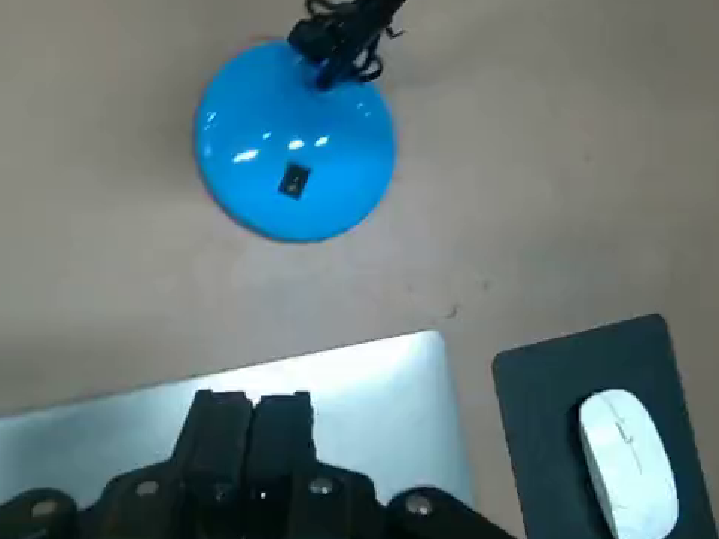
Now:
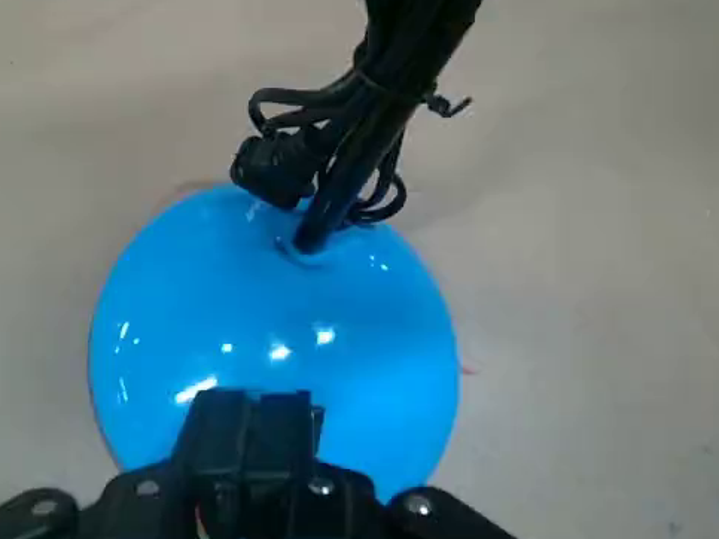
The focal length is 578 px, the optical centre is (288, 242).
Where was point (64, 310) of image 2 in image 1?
[183, 98]
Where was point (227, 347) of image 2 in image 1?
[267, 135]
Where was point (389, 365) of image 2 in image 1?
[354, 164]
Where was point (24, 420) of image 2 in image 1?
[158, 151]
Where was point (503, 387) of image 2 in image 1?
[418, 193]
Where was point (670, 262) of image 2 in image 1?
[555, 146]
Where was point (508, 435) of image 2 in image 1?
[412, 218]
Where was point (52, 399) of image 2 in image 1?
[173, 143]
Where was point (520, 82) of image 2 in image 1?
[499, 2]
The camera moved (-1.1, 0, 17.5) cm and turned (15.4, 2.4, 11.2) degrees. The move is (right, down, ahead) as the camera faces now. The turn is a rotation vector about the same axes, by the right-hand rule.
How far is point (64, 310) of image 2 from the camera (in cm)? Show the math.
In image 1: (183, 98)
Lens distortion: small
Without the rotation = (183, 98) rotated by (-15.4, -2.4, -11.2) degrees = (150, 280)
Shift in x = 150 - 64 = 86 px
Pixels from centre = 150 - 288 = -138 px
Depth = (focal length × move right - pixels from centre × move ahead) / shift = (578 × (-1.1) - (-138) × 17.5) / 86 = (-635.8 - (-2415)) / 86 = 1779.2 / 86 = 20.7 cm
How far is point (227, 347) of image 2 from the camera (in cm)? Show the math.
In image 1: (267, 135)
Lens distortion: small
Without the rotation = (267, 135) rotated by (-15.4, -2.4, -11.2) degrees = (238, 299)
Shift in y = 299 - 347 = -48 px
Pixels from centre = 299 - 242 = 57 px
Depth = (focal length × move down - pixels from centre × move ahead) / shift = (578 × 0 - 57 × 17.5) / (-48) = (0 - 997.5) / (-48) = -997.5 / (-48) = 20.8 cm
